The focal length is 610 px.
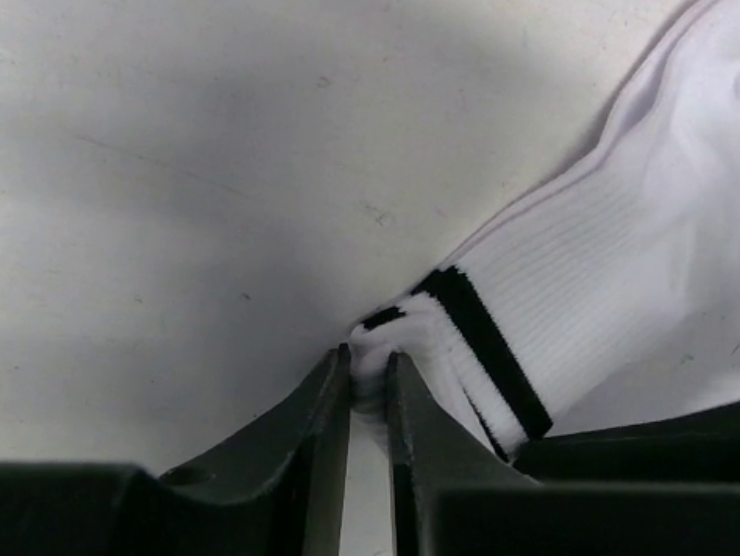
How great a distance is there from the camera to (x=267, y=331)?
0.466ft

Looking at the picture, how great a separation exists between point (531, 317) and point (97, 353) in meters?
0.109

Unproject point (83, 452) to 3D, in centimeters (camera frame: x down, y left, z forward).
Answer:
(3.8, 6.2, 13.4)

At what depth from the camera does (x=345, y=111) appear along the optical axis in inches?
5.15

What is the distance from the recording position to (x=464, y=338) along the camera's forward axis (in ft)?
0.529

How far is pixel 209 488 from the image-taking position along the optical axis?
0.223 ft

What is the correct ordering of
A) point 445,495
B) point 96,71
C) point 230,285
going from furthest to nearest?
point 230,285 → point 96,71 → point 445,495

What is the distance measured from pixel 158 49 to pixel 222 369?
2.70 inches

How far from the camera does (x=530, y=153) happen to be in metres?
0.155

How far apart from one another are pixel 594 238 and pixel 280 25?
0.100 m

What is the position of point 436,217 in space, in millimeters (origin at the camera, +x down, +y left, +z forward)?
(-15, -16, 150)

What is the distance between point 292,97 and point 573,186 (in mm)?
79

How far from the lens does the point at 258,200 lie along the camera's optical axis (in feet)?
0.425

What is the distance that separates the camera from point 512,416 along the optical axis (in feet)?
0.580

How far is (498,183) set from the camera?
15.4 cm

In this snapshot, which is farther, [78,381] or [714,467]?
[714,467]

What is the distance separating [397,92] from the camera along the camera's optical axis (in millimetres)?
134

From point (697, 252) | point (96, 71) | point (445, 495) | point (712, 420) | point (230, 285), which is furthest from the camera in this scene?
point (697, 252)

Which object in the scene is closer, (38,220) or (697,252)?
(38,220)

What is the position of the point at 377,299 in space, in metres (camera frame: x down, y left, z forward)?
(0.005, -0.002, 0.152)

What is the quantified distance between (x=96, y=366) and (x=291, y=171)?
2.26 inches

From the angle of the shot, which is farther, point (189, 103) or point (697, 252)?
point (697, 252)
